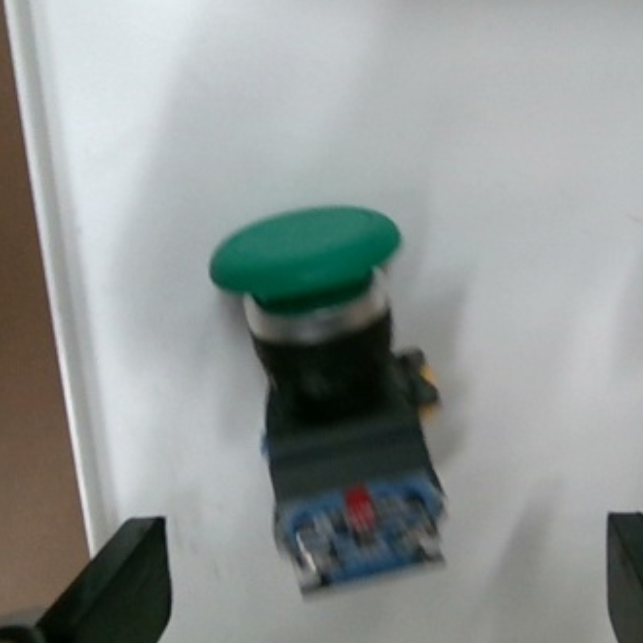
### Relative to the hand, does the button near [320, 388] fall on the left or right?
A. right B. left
B

